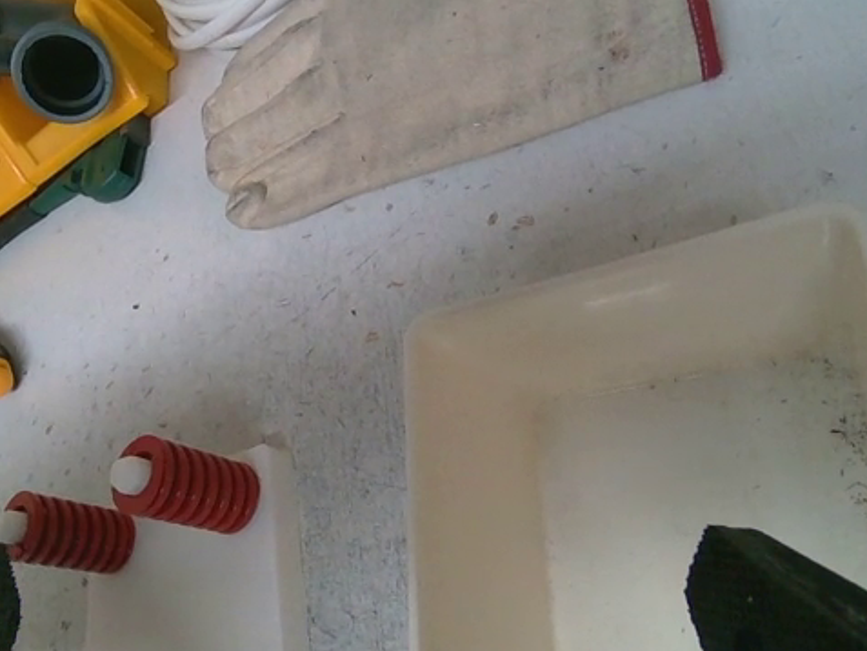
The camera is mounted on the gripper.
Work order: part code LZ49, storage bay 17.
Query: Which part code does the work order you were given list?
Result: LZ49
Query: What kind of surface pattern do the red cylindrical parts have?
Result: They have evenly spaced ridges running around them, like coils.
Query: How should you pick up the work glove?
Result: Pinch a fold of the soft fabric and lift gently, since it will flex rather than hold its shape.
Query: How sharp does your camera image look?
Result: It is a little soft and grainy, though the main objects are still easy to make out.
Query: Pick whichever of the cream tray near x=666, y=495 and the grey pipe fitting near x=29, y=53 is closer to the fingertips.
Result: The cream tray
